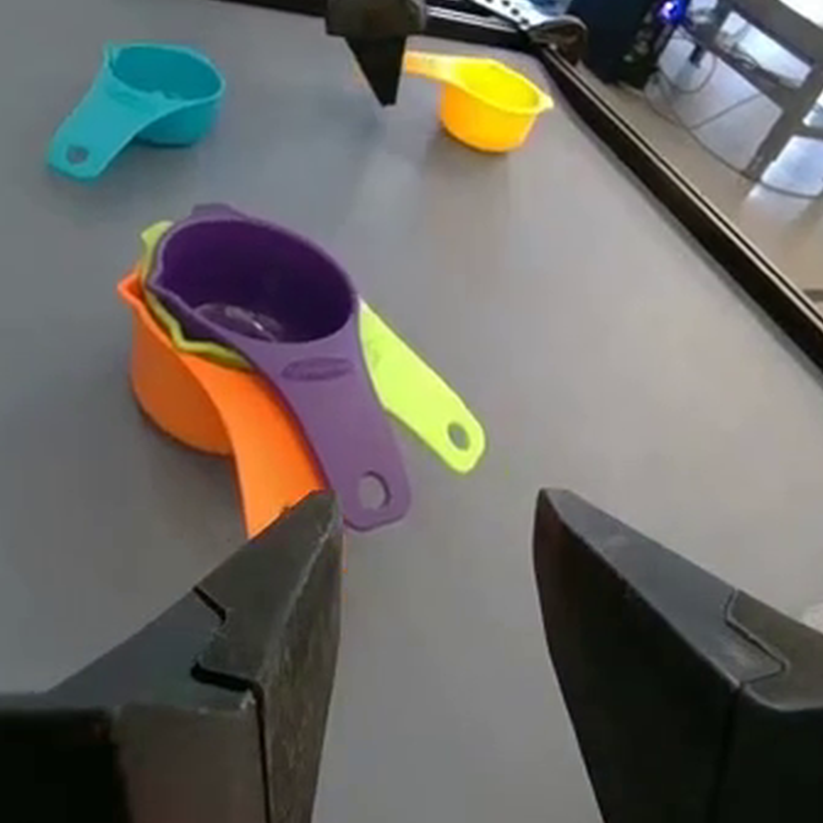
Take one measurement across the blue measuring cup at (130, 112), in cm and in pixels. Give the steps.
Physical size: about 5.7 cm
Edge pixels: (90, 88), (185, 145)
Size in pixels = sqrt((185 - 90)^2 + (145 - 88)^2) = 111 px
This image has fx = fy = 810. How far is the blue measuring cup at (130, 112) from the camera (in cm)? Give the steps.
Depth = focal length * physical size / size in pixels = 810 * 5.7 / 111 = 41.6 cm
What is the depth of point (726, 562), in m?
0.356
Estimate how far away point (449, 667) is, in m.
0.276
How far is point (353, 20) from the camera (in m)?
0.454
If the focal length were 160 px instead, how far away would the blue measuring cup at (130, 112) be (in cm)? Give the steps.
Depth = focal length * physical size / size in pixels = 160 * 5.7 / 111 = 8.2 cm
